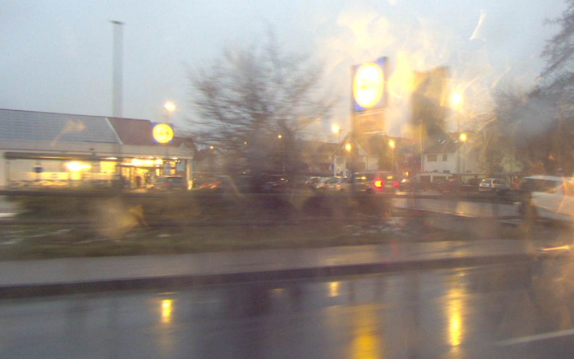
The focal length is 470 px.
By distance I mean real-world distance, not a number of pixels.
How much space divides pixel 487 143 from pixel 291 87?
15.6 m

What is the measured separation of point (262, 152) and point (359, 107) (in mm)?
4896

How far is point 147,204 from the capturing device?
16.2 meters

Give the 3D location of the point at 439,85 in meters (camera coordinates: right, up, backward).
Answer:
(3.60, 2.13, -10.96)

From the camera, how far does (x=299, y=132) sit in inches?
629

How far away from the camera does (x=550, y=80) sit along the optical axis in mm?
23649

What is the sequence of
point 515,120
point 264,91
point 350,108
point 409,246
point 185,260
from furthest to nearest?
point 515,120
point 350,108
point 264,91
point 409,246
point 185,260

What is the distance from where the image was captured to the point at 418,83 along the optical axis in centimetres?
1163

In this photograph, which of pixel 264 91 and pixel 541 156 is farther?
pixel 541 156

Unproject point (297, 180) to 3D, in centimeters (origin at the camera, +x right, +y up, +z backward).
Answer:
(43, -3, -1804)

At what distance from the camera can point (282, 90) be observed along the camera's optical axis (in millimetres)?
16876

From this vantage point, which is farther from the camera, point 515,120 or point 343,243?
point 515,120

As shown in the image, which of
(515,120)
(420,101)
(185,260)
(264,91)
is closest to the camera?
(185,260)

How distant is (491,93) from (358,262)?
2287 cm

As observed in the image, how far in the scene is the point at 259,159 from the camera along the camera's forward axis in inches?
640

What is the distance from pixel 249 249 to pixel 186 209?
7.37 metres

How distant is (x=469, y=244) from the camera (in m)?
10.3

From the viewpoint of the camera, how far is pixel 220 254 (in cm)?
883

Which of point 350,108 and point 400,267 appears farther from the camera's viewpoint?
point 350,108

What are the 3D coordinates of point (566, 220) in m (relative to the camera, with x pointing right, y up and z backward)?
(8.96, -1.26, -14.52)

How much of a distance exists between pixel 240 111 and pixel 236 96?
281cm

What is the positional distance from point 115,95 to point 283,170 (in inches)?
237

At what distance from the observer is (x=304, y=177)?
56.6 feet
